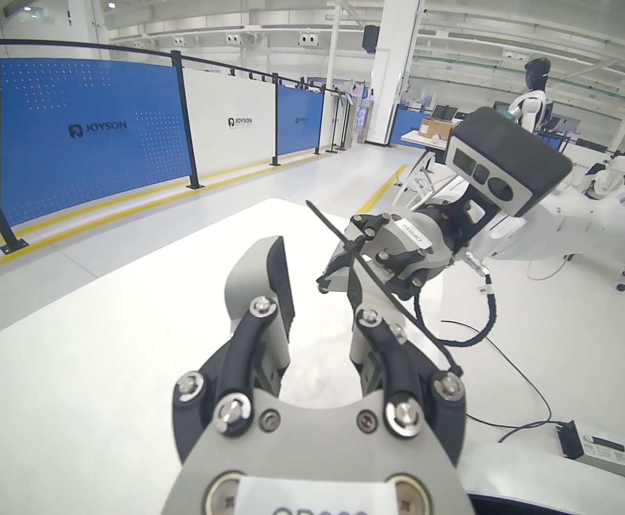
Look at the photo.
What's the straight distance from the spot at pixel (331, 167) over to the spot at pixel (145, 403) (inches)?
approximately 159.1 inches
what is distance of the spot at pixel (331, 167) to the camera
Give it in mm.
approximately 3911 millimetres
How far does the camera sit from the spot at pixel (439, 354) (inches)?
approximately 15.0 inches
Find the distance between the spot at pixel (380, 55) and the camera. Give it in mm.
approximately 4429 millimetres
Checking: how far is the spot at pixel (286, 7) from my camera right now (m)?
approximately 4.406 metres
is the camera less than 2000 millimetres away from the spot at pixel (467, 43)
no
